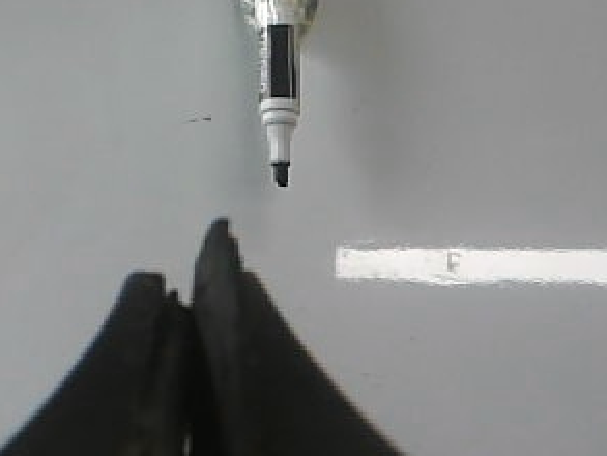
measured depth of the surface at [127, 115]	381 millimetres.
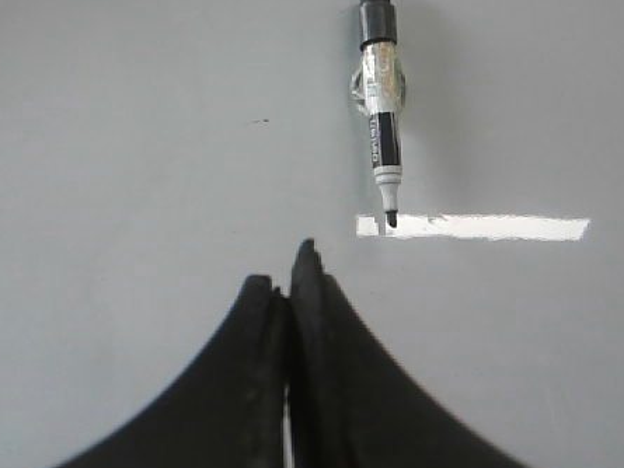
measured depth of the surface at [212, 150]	372 millimetres.
